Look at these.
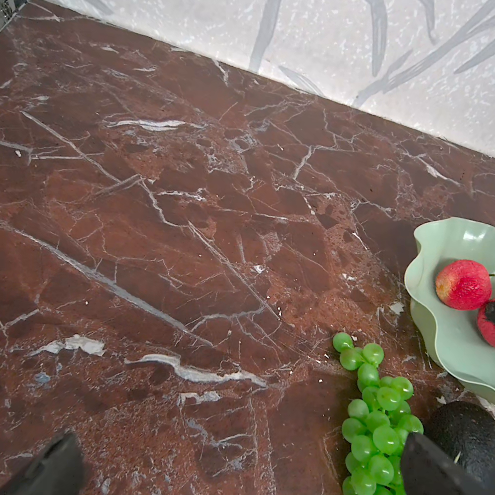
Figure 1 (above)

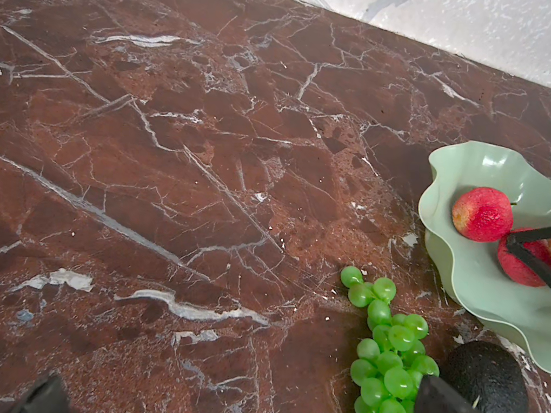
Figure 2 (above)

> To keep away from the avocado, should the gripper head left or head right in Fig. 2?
left
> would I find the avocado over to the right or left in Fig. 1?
right
